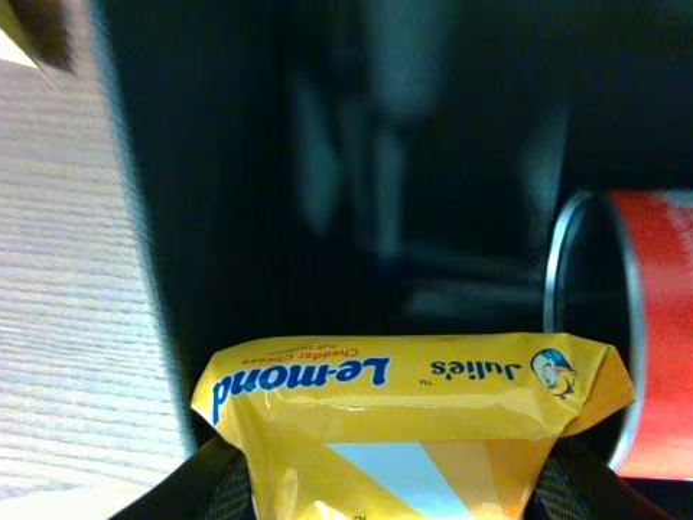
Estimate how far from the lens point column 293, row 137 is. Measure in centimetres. 13.9
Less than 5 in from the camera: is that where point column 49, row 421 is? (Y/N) N
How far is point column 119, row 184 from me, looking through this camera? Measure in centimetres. 15.8
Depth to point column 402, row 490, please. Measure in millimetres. 72
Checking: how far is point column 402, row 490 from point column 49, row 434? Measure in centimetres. 19.3
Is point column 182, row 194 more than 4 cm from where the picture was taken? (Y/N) Y
